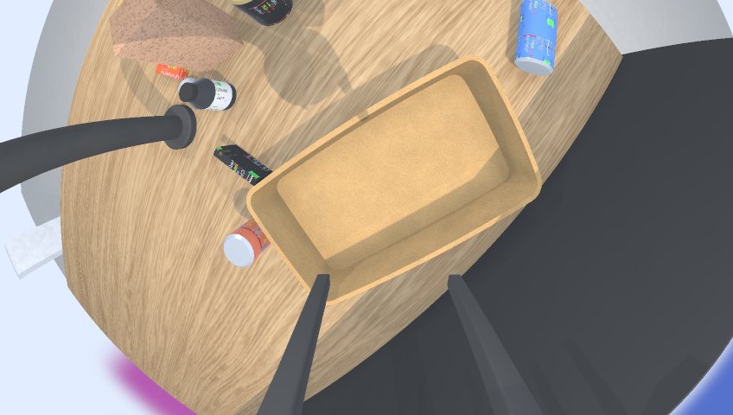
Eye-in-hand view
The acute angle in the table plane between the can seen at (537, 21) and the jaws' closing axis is 79°.
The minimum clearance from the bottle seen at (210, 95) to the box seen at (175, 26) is 4.0 centimeters.
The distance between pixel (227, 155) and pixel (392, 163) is 26.5 centimeters.
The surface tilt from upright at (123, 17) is 90°.
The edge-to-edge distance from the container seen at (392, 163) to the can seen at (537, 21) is 8.4 centimeters.
